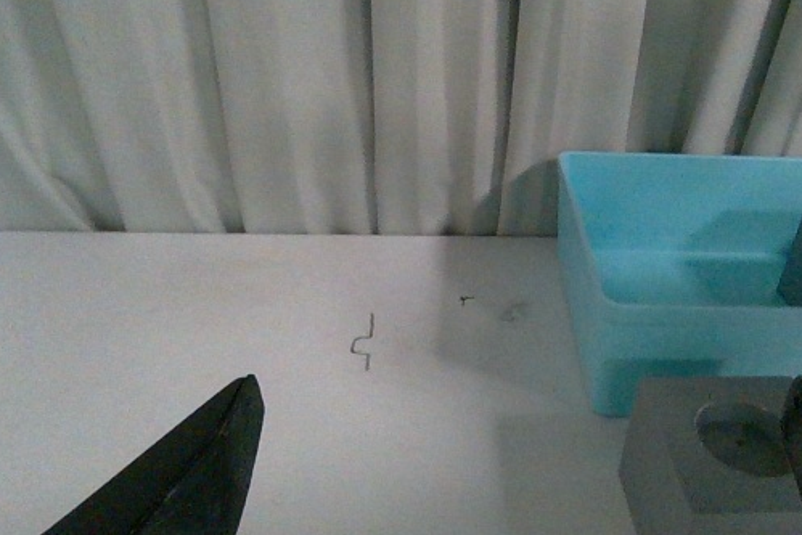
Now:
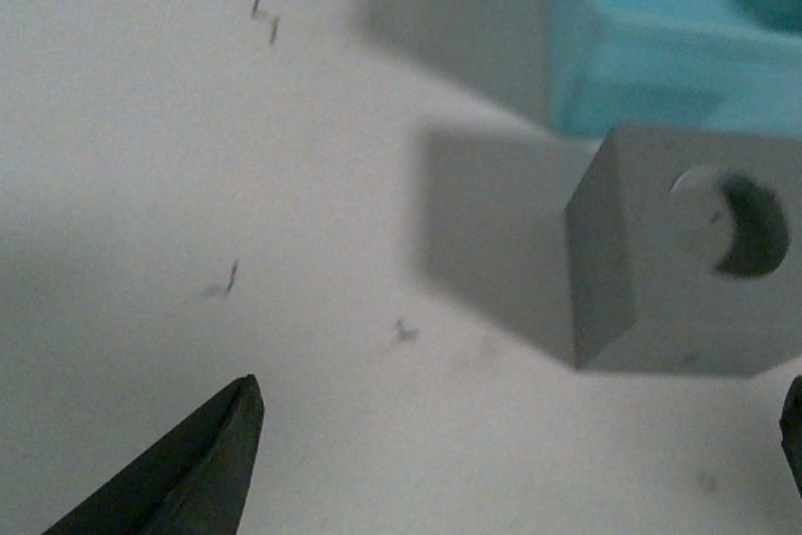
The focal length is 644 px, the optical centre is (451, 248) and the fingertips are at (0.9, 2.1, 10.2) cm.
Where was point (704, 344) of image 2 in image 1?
out of view
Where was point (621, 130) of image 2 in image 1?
[647, 382]
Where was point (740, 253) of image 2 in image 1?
[768, 465]
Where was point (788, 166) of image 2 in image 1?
[784, 395]
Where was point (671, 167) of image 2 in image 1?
[692, 402]
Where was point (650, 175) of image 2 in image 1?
[677, 409]
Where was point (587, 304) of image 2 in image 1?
out of view
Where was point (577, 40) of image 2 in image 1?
[600, 330]
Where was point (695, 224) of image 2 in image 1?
[724, 444]
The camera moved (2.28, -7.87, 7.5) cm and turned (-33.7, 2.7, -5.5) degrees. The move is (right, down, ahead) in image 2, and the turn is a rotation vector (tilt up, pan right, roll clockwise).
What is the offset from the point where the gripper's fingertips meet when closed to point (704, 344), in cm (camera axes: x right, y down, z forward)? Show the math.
In image 1: out of view, so can't triangulate
Depth by eye ≈ 25.8 cm
Right of the camera = (x - centre x) · depth / focal length = (704 - 451) · 25.8 / 644 = 10.1 cm
Down from the camera = (y - centre y) · depth / focal length = (344 - 248) · 25.8 / 644 = 3.8 cm
From the fingertips = (right, down, depth) - fingertips = (10.1, 3.8, 25.8) - (0.9, 2.1, 10.2) = (9.2, 1.7, 15.6) cm
Between the fingers? no
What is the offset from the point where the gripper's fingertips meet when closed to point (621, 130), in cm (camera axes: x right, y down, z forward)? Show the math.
In image 1: (647, 382)
Lens distortion: small
With the camera's turn undone = (647, 382) rotated by (33.7, -2.7, 5.5) degrees = (627, 8)
Shift in y = 8 - 130 = -122 px
Pixels from centre = 8 - 248 = -240 px
Depth = (focal length · move down - pixels from centre · move ahead) / shift = (644 · (-7.87) - (-240) · 7.5) / (-122) = (-5068.28 - (-1800)) / (-122) = -3268.28 / (-122) = 26.8 cm
Right of the camera = (x - centre x) · depth / focal length = (621 - 451) · 26.8 / 644 = 7.1 cm
Down from the camera = (y - centre y) · depth / focal length = (130 - 248) · 26.8 / 644 = -4.9 cm
From the fingertips = (right, down, depth) - fingertips = (7.1, -4.9, 26.8) - (0.9, 2.1, 10.2) = (6.2, -7.0, 16.6) cm
Between the fingers? no
